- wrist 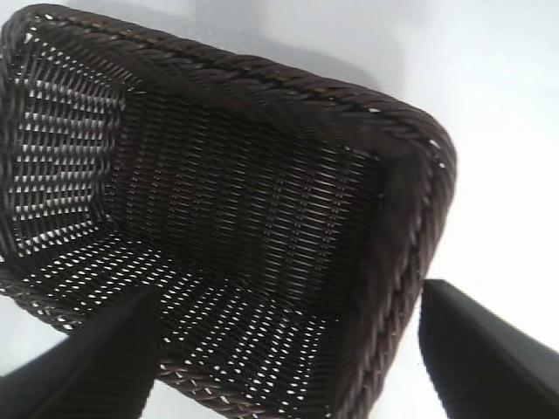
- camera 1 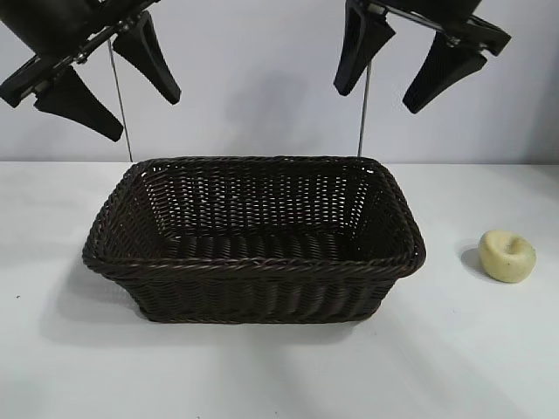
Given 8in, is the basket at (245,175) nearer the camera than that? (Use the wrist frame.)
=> No
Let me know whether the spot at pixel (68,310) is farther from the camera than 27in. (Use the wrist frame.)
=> No
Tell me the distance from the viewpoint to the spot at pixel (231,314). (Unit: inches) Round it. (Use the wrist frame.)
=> 12in
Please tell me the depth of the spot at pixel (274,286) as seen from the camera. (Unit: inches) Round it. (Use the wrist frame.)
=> 13in
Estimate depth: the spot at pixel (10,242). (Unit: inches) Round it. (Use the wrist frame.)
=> 12in
